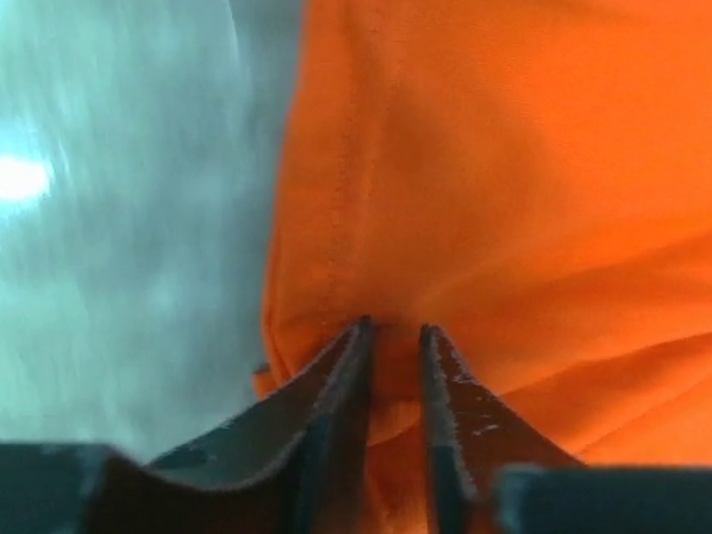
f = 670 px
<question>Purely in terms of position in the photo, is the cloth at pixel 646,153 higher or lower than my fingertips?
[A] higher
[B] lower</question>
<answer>A</answer>
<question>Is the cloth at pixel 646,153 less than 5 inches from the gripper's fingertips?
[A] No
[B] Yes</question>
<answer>B</answer>
